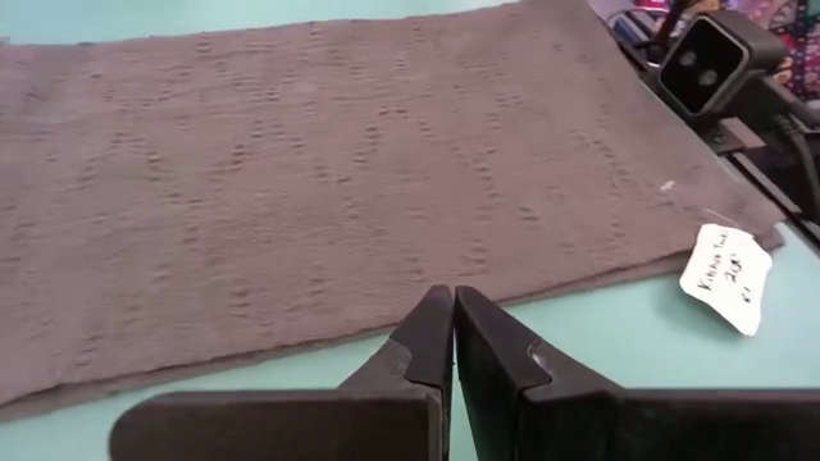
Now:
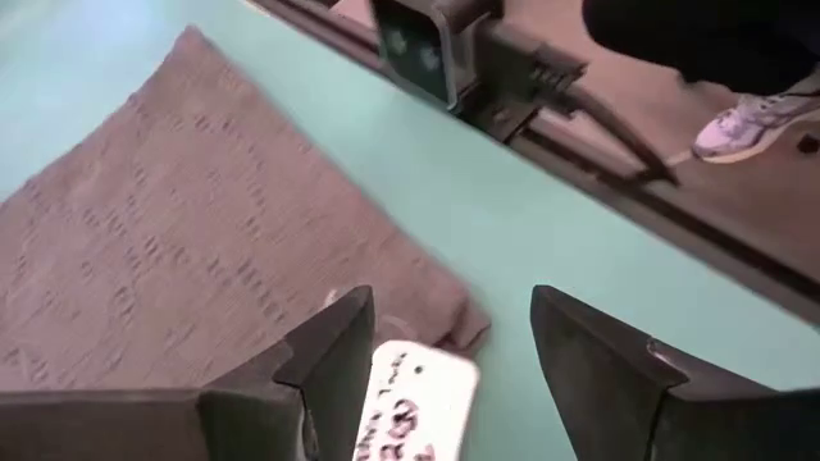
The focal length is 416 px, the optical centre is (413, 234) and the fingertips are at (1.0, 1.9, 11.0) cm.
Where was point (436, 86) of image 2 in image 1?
[695, 97]
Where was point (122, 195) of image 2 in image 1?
[488, 60]
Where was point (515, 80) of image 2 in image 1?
[758, 116]
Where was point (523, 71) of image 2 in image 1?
[771, 112]
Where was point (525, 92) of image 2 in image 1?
[759, 127]
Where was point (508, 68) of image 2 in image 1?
[756, 107]
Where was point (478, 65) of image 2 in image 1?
[732, 98]
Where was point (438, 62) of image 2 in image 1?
[716, 81]
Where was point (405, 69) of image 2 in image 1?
[671, 78]
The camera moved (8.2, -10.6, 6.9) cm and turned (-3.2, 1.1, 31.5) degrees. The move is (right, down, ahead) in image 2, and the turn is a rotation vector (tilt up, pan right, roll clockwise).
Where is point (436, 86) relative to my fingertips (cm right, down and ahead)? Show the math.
In image 1: (695, 97)
Lens distortion: small
With the camera's turn undone = (695, 97) rotated by (3.2, -1.1, -31.5) degrees = (571, -55)
Parallax in y = -55 - 86 = -141 px
Pixels from centre = -55 - 234 = -289 px
Depth = (focal length * move down - pixels from centre * move ahead) / parallax = (416 * (-10.6) - (-289) * 6.9) / (-141) = (-4409.6 - (-1994.1)) / (-141) = -2415.5 / (-141) = 17.1 cm
Right of the camera = (x - centre x) * depth / focal length = (436 - 413) * 17.1 / 416 = 0.9 cm
Down from the camera = (y - centre y) * depth / focal length = (86 - 234) * 17.1 / 416 = -6.1 cm
From the fingertips = (right, down, depth) - fingertips = (0.9, -6.1, 17.1) - (1.0, 1.9, 11.0) = (-0.1, -8.0, 6.1) cm
Between the fingers? no
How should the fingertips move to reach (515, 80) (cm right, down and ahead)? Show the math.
In image 1: (758, 116)
Lens distortion: small
With the camera's turn undone = (758, 116) rotated by (3.2, -1.1, -31.5) degrees = (635, -71)
Parallax in y = -71 - 80 = -151 px
Pixels from centre = -71 - 234 = -305 px
Depth = (focal length * move down - pixels from centre * move ahead) / parallax = (416 * (-10.6) - (-305) * 6.9) / (-151) = (-4409.6 - (-2104.5)) / (-151) = -2305.1 / (-151) = 15.3 cm
Right of the camera = (x - centre x) * depth / focal length = (515 - 413) * 15.3 / 416 = 3.8 cm
Down from the camera = (y - centre y) * depth / focal length = (80 - 234) * 15.3 / 416 = -5.7 cm
From the fingertips = (right, down, depth) - fingertips = (3.8, -5.7, 15.3) - (1.0, 1.9, 11.0) = (2.8, -7.6, 4.3) cm
Between the fingers? no
